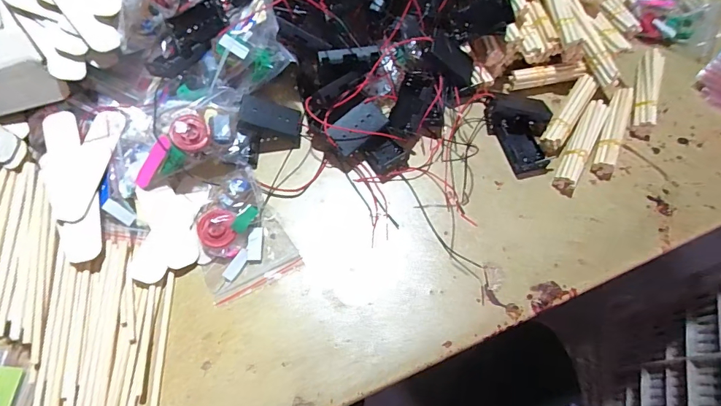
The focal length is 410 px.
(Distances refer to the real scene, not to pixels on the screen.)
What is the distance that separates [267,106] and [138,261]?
17.8 centimetres

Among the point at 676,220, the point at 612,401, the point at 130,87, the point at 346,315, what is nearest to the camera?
the point at 346,315

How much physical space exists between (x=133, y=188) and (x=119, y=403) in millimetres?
171

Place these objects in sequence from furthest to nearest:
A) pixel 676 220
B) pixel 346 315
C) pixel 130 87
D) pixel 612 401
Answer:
pixel 612 401 → pixel 130 87 → pixel 676 220 → pixel 346 315

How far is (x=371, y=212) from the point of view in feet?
1.229

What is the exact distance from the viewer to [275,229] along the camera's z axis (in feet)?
1.209

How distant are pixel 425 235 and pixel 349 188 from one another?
83 millimetres

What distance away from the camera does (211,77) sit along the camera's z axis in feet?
1.276

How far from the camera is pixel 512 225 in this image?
1.214 feet

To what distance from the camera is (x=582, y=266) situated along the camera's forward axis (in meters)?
0.353

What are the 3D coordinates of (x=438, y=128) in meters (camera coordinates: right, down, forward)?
(0.077, -0.074, 0.410)

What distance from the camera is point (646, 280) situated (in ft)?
2.202

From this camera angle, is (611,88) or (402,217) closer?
(402,217)

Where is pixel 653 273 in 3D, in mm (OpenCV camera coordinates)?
(471, 113, 663)

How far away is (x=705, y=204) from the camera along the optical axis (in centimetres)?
38.0

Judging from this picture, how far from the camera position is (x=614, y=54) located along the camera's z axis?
1.360ft

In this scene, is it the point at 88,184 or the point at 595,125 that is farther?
the point at 595,125

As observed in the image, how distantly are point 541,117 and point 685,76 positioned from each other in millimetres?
197

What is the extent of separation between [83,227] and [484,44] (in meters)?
0.406

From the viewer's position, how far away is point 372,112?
38.9cm

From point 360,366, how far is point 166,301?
0.546 ft

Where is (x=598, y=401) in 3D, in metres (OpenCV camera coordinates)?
(0.403, 0.336, 0.698)
